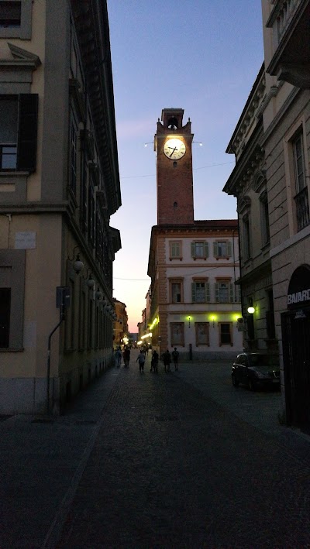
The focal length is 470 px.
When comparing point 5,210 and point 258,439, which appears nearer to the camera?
point 258,439

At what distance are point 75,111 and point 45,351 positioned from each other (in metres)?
7.73

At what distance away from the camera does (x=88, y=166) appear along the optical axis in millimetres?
19047

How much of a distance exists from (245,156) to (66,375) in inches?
545

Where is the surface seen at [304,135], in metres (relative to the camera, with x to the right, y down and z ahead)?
(2.94, -2.73, 9.15)

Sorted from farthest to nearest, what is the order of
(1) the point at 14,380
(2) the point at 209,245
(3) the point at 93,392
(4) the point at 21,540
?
(2) the point at 209,245 > (3) the point at 93,392 > (1) the point at 14,380 > (4) the point at 21,540

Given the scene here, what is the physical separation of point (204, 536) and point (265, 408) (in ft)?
29.5

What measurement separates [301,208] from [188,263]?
3985 centimetres

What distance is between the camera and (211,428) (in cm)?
1001

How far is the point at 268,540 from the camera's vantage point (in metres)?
4.31

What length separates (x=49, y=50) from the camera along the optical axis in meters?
12.9

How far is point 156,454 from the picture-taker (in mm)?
7750

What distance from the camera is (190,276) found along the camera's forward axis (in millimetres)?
49125

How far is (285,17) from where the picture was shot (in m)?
9.95

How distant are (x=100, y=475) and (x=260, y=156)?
17094 millimetres

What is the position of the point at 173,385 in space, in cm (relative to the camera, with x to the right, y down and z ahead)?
(82, 501, 2108)

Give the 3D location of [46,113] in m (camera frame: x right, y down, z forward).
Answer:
(-2.92, -4.36, 12.62)

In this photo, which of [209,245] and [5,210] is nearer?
[5,210]

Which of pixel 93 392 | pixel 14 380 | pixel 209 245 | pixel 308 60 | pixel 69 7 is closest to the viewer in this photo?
pixel 308 60

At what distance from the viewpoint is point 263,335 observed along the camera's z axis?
21.0 m

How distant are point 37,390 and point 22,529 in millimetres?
7174

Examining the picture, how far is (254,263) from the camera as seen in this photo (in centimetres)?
2230

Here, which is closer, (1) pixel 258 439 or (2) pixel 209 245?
(1) pixel 258 439
